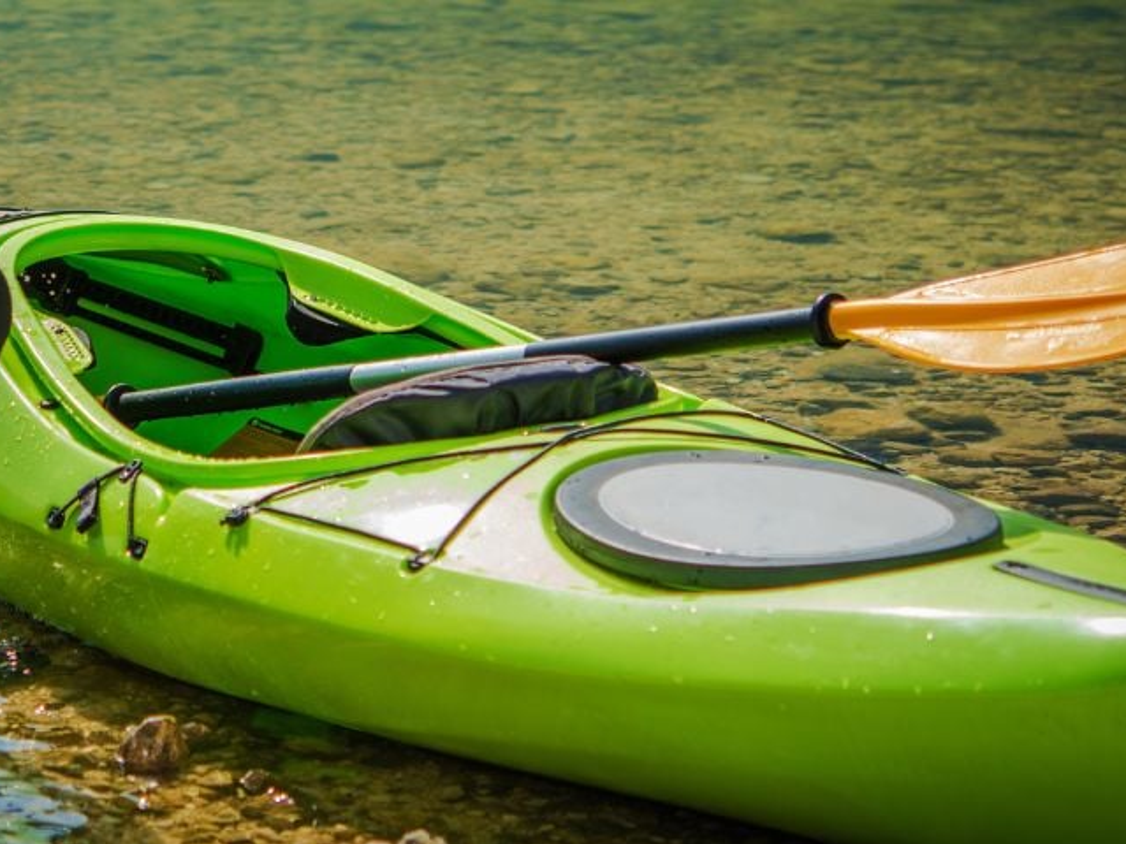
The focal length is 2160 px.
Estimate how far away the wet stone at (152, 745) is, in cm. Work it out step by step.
Edge pixels: (116, 750), (188, 750)
True span ≈ 10.4 cm
Span in the image = 188 - 116 = 72 px
Depth = focal length · true span / span in the image = 2160 · 10.4 / 72 = 312.0 cm
